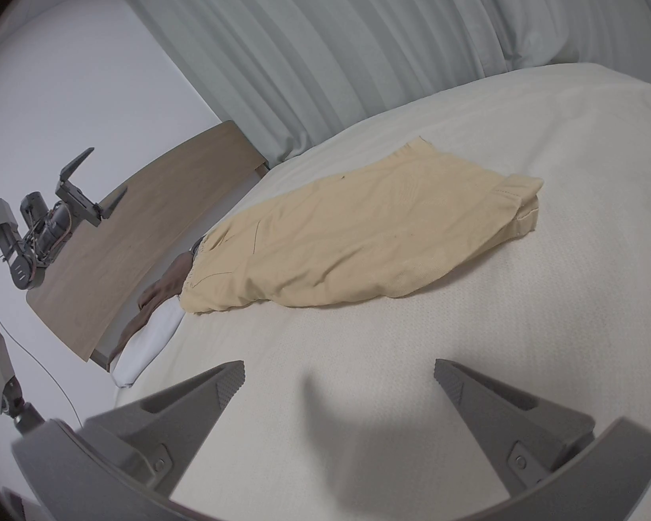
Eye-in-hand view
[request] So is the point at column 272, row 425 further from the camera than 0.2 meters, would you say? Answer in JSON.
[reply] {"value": false}
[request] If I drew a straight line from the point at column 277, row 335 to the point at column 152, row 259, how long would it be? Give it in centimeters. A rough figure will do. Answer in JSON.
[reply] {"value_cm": 96}
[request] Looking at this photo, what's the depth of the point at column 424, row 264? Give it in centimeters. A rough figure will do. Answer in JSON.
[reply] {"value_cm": 11}
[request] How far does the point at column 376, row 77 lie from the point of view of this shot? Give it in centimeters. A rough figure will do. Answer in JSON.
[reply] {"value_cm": 76}
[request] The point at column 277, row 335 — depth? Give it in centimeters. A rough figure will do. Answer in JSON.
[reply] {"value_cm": 17}
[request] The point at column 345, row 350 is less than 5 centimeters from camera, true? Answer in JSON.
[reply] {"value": false}
